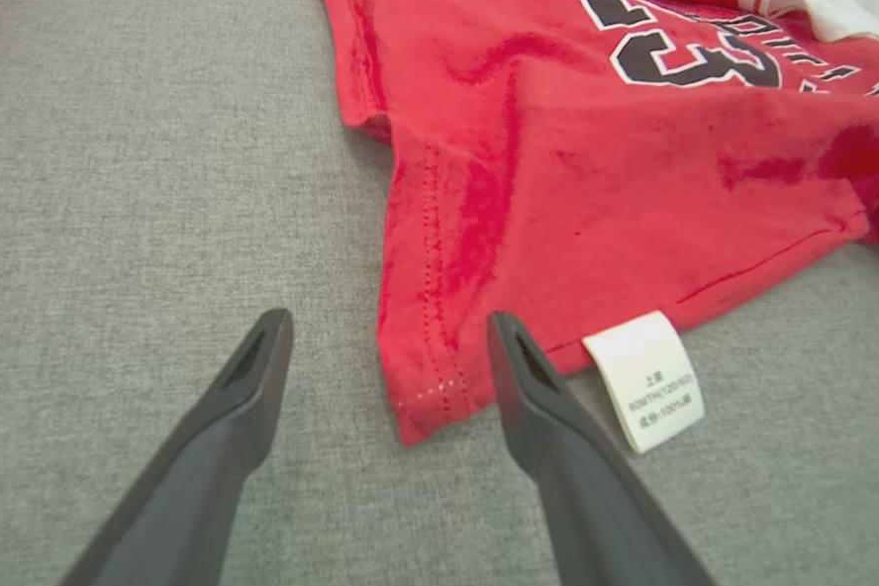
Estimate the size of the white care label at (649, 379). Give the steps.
Real span: about 3.2 cm
Endpoints: (624, 323), (674, 435)
Span in pixels = sqrt((674 - 624)^2 + (435 - 323)^2) = 123 px
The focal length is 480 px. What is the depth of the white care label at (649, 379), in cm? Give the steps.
Depth = focal length * real span / span in pixels = 480 * 3.2 / 123 = 12.5 cm
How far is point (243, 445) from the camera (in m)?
0.079
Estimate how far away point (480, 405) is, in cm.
11.2
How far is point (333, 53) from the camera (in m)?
0.207
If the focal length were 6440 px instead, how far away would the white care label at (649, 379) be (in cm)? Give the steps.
Depth = focal length * real span / span in pixels = 6440 * 3.2 / 123 = 167.5 cm
